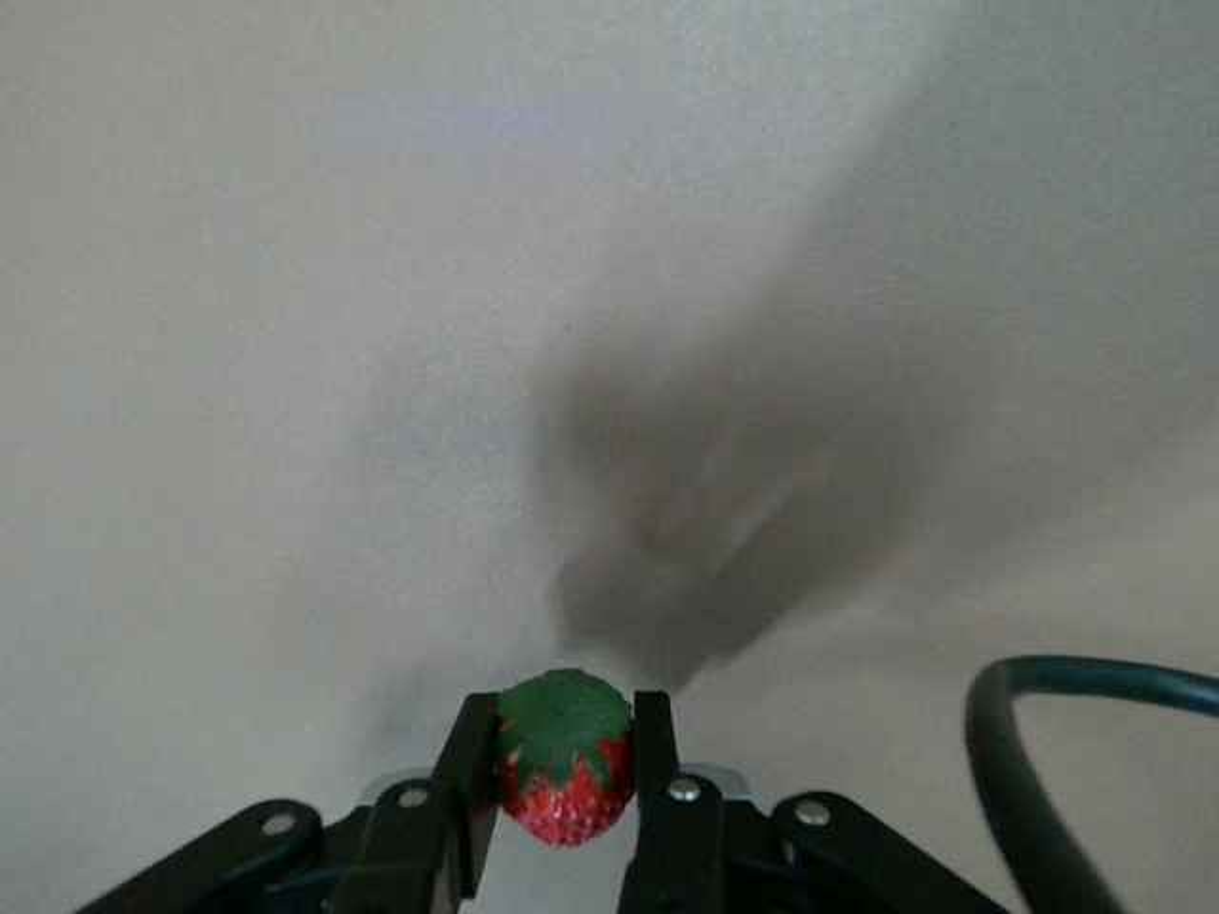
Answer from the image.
Prompt: I'm wondering whether the strawberry is less wide than 1 centimeter. Write 1 for yes and 0 for no.
Response: 0

Prompt: How much distance separates the camera from the strawberry?
Response: 13.3 centimeters.

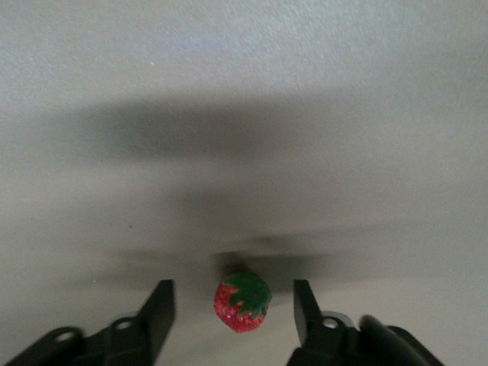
Prompt: How much distance separates the camera from the strawberry?
Response: 16.0 centimeters.

